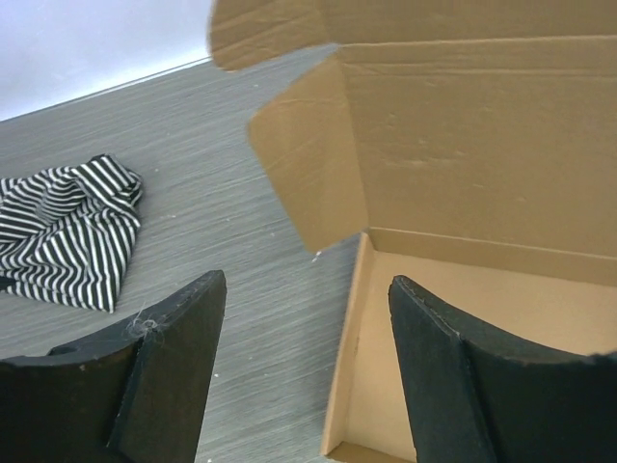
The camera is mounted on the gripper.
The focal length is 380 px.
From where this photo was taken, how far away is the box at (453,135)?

22.0 cm

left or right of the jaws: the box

right

